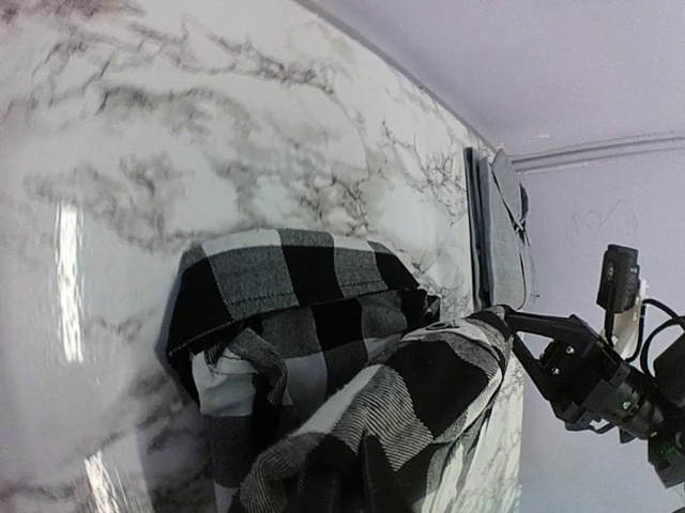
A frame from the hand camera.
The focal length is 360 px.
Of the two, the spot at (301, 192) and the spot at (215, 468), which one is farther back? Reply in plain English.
The more distant is the spot at (301, 192).
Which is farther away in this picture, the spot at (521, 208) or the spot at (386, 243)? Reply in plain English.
It would be the spot at (521, 208).
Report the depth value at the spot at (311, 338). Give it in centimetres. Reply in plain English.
Estimated at 16.2 centimeters.
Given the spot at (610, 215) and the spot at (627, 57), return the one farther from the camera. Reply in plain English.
The spot at (610, 215) is further away.
